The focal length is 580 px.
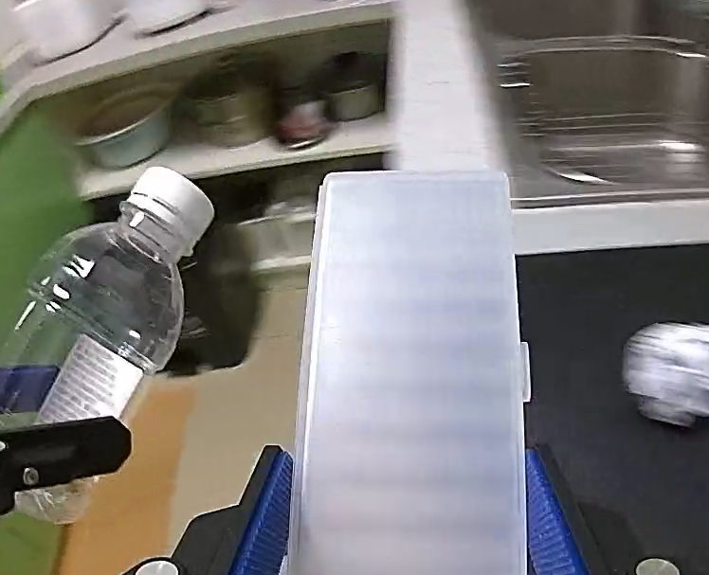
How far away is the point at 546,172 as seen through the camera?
462 mm

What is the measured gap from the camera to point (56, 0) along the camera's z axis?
115.5 centimetres

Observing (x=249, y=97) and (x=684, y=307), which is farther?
(x=249, y=97)

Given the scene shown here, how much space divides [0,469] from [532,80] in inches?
28.00

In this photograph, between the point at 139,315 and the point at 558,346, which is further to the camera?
the point at 558,346

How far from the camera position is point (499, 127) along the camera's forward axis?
0.52 metres

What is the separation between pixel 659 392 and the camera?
259mm

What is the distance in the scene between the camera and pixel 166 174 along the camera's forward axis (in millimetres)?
203

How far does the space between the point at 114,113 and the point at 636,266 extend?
148.2 cm

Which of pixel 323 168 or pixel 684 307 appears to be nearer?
pixel 684 307

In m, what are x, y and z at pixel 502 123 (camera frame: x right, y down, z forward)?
(0.138, -0.157, 0.524)

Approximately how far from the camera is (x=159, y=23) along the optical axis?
1155 mm

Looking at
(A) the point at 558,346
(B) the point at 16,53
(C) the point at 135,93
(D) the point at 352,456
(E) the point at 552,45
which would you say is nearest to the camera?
(D) the point at 352,456

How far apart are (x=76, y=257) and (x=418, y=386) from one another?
5.29 inches

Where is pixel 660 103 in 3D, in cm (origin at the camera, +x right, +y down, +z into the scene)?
(39.5, -24.9, 66.3)

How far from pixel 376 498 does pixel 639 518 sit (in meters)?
0.21

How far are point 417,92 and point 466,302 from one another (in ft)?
1.71

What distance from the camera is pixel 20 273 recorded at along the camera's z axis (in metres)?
1.17

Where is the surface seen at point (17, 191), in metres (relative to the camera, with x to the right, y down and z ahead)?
(-0.776, -0.227, 1.165)

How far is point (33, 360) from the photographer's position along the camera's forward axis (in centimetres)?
17.5

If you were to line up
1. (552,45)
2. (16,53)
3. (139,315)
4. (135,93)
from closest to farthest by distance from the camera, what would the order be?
1. (139,315)
2. (552,45)
3. (16,53)
4. (135,93)

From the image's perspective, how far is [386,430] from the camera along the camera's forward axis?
11.5cm

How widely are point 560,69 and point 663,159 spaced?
18.0cm
